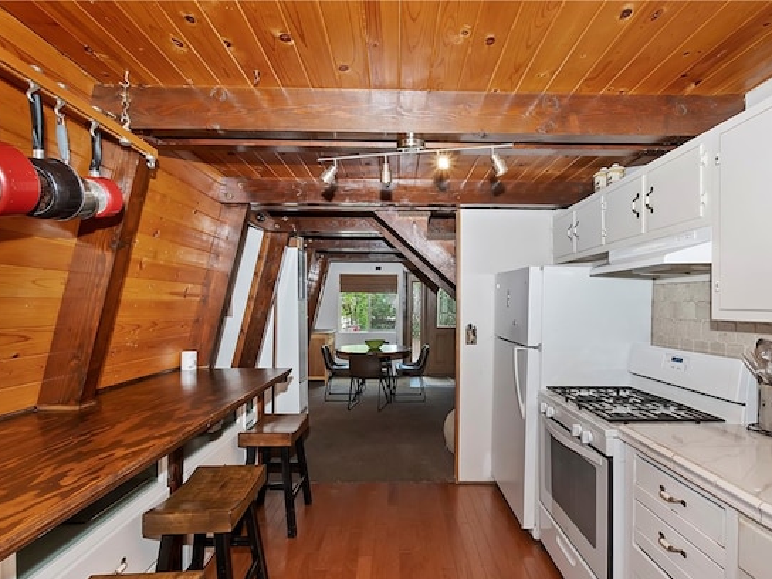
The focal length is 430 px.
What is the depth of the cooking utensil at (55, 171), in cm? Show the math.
Edge pixels: (36, 89), (36, 218)
Actual span ≈ 35.1 cm
Apparent span = 218 - 89 = 129 px
Depth = focal length · actual span / apparent span = 430 · 35.1 / 129 = 117.0 cm
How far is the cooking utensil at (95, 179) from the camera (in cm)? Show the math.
Edge pixels: (92, 123), (110, 217)
Actual span ≈ 31.6 cm
Apparent span = √((110 - 92)² + (217 - 123)²) = 96 px
Depth = focal length · actual span / apparent span = 430 · 31.6 / 96 = 141.5 cm
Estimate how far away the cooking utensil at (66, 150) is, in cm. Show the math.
Edge pixels: (66, 104), (78, 216)
Actual span ≈ 33.7 cm
Apparent span = √((78 - 66)² + (216 - 104)²) = 113 px
Depth = focal length · actual span / apparent span = 430 · 33.7 / 113 = 128.2 cm
